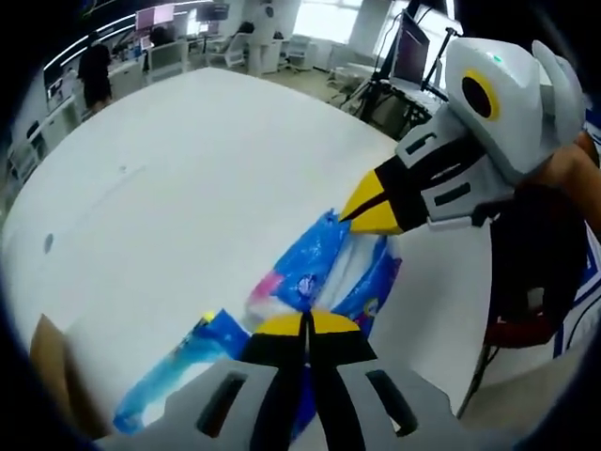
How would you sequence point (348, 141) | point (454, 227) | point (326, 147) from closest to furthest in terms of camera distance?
1. point (454, 227)
2. point (326, 147)
3. point (348, 141)

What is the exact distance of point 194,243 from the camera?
0.18m

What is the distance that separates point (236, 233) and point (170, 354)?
0.14m

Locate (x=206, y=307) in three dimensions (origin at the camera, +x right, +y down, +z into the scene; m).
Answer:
(-0.089, 0.074, 0.147)

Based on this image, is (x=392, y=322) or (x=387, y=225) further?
(x=392, y=322)

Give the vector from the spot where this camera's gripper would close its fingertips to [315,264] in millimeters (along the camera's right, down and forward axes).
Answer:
(8, -20, 20)

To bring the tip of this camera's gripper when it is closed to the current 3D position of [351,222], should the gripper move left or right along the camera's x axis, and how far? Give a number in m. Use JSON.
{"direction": "right", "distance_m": 0.036}

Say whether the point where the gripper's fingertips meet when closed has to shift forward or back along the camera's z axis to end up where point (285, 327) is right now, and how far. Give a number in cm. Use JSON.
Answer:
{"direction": "back", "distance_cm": 3.8}

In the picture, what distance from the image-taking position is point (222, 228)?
0.639 ft

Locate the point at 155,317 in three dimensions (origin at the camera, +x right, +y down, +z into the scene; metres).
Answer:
(-0.139, 0.085, 0.126)

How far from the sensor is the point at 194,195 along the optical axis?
210 mm

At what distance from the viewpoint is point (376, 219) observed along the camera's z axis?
0.433 ft

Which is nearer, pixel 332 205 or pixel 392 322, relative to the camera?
pixel 392 322

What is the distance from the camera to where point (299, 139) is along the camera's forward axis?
0.32m

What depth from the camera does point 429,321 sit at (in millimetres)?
177

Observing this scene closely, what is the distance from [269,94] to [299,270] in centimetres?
48.1

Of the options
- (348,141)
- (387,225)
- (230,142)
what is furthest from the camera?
(348,141)

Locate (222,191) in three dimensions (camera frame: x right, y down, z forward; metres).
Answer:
(-0.104, -0.039, 0.223)

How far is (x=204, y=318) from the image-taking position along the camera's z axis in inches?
5.52

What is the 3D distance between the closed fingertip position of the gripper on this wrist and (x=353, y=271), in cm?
4.5

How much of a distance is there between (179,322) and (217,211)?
0.12m

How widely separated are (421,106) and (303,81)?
11.249ft

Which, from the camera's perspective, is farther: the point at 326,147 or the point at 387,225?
the point at 326,147

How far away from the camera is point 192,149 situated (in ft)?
0.84

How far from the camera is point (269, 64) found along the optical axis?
265.4 cm

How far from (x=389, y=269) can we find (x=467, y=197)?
0.09 m

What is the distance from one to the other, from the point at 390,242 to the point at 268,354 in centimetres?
13.4
